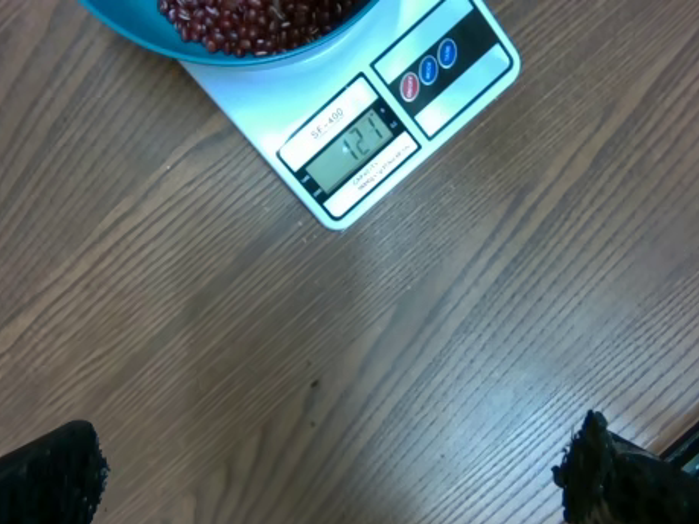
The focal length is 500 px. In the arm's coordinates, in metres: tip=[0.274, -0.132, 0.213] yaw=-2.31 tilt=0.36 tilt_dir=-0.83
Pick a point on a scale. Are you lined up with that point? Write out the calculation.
Scale: pixel (347, 108)
Where the gripper would land: (331, 294)
Offset right in the picture ≈ 0.009 m
Offset up in the picture ≈ 0.111 m
Picture right, in the arm's axes = (cos(yaw), sin(yaw)) = (cos(-2.31), sin(-2.31)) = (-0.674, -0.739)
Picture up, in the arm's axes = (-sin(yaw), cos(yaw)) = (0.739, -0.674)
Move = offset right × picture right + offset up × picture up = 0.009 × (-0.674, -0.739) + 0.111 × (0.739, -0.674) = (0.076, -0.081) m
Goal = tip + move = (0.274, -0.132) + (0.076, -0.081) = (0.350, -0.213) m
Distance to move = √(0.076² + (-0.081)²) = 0.111 m
Lined up (within 0.02 m)? 0.111 ≥ 0.02, so no
